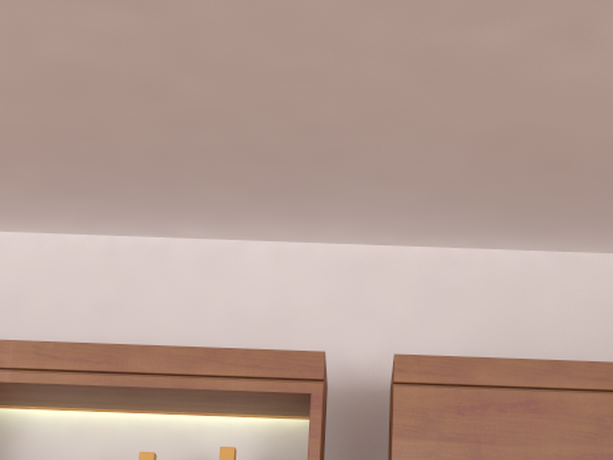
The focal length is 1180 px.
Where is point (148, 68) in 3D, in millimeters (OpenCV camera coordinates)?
(-394, -402, 3001)

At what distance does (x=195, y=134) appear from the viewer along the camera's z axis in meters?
3.30

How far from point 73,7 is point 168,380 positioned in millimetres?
1141

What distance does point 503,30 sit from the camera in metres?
2.75

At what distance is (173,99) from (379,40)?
62 cm

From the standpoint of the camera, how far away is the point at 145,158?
11.3 feet

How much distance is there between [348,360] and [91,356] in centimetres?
84

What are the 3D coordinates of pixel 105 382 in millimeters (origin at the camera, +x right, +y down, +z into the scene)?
(-575, 437, 3404)

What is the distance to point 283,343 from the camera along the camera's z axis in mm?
3822

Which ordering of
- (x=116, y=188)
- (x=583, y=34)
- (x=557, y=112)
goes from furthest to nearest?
1. (x=116, y=188)
2. (x=557, y=112)
3. (x=583, y=34)

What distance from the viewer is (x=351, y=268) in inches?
154

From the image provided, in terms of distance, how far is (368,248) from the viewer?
395cm

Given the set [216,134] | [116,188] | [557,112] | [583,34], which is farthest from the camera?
[116,188]

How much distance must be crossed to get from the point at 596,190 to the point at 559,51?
776mm

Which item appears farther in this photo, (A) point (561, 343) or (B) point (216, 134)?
(A) point (561, 343)

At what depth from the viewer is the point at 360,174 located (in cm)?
347

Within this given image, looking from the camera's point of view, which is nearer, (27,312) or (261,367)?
(261,367)

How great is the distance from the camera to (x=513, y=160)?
3.34 m

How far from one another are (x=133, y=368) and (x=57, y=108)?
2.53 ft

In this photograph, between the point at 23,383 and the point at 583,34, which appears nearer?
the point at 583,34

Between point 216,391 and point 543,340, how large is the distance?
3.63 feet

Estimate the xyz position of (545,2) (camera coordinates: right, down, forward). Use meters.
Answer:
(0.53, -0.51, 2.64)

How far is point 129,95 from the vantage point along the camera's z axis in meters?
3.13
